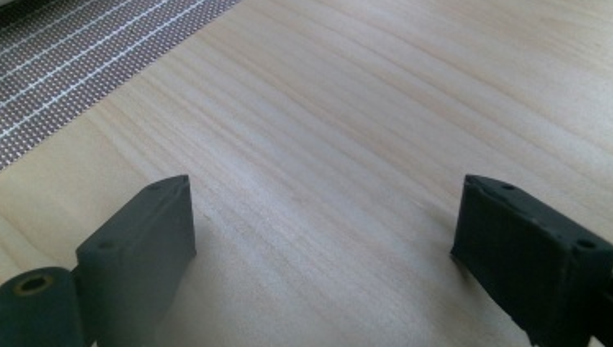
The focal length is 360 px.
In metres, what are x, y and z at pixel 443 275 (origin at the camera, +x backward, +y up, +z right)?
(-0.101, -0.029, 0.038)

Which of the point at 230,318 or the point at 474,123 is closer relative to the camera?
the point at 230,318

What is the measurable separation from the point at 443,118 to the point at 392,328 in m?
0.074

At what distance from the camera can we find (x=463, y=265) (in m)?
0.102

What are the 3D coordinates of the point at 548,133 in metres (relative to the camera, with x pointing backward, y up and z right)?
(-0.126, 0.014, 0.084)

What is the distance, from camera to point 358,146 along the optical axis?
12.2 centimetres

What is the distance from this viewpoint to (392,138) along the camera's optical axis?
123mm

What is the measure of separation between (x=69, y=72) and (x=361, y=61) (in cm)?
11.4

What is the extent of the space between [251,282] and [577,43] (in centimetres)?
16.0

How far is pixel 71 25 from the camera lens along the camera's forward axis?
0.484ft

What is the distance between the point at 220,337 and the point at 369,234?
5.0 centimetres

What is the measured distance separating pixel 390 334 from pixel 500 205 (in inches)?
1.72

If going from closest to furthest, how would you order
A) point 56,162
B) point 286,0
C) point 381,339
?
point 381,339 < point 56,162 < point 286,0

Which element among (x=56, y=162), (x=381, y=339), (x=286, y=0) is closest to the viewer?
(x=381, y=339)

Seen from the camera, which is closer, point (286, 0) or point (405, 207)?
point (405, 207)

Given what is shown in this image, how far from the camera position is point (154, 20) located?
15.0 cm

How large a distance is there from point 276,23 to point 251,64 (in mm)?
26

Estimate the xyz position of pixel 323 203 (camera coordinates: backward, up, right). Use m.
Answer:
(-0.111, -0.009, 0.005)

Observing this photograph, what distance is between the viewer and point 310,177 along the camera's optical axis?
0.378 feet

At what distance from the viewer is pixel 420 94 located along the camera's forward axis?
0.134m

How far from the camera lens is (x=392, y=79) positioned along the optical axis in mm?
137

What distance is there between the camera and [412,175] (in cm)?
11.6
